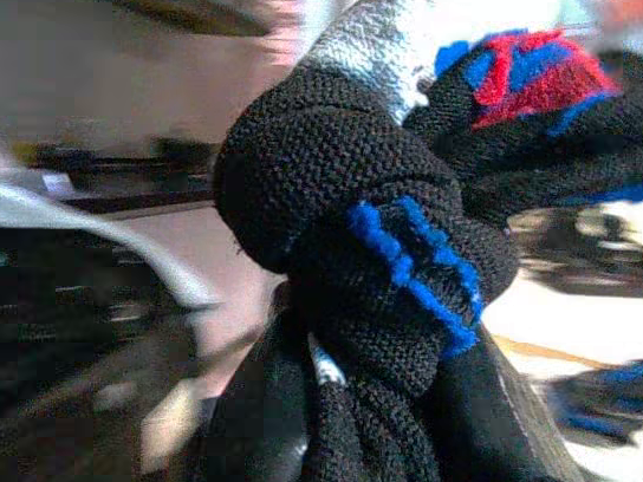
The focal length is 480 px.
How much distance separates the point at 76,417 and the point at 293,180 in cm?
26.5

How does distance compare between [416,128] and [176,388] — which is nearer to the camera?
[416,128]

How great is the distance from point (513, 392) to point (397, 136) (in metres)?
0.037

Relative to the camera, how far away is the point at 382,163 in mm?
62

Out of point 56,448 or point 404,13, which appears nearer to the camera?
point 404,13

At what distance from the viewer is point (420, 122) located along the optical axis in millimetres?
77

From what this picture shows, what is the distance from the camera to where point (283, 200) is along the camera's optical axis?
0.207ft

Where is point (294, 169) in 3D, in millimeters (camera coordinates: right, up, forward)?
(-4, 9, 63)

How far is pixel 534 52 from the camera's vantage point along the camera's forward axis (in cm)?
8.0

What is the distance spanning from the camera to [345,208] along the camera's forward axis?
6.2cm

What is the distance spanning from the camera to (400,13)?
0.077 metres

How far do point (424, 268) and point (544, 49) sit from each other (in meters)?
0.047

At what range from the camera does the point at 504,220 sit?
0.234 ft

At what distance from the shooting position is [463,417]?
61 millimetres

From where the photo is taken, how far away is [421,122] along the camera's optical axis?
0.077 metres

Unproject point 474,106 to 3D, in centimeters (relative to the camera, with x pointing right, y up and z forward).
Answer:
(2.4, 2.1, 7.7)

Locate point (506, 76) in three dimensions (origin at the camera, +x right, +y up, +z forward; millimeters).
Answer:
(30, 27, 79)

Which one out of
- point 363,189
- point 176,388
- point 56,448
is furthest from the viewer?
point 176,388

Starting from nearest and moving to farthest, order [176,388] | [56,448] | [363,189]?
[363,189] → [56,448] → [176,388]

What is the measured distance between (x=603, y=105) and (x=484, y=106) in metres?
0.017

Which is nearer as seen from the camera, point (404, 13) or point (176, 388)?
point (404, 13)
